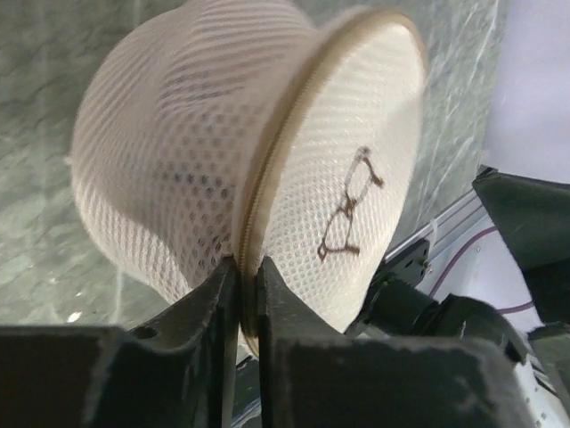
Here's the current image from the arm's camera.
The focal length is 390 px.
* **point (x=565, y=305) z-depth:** 21.0 cm
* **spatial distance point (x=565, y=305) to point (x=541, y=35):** 40.4 cm
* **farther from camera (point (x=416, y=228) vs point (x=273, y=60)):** point (x=416, y=228)
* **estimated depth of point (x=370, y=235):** 20.3 cm
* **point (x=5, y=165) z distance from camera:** 17.1 cm
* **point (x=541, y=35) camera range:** 47.4 cm
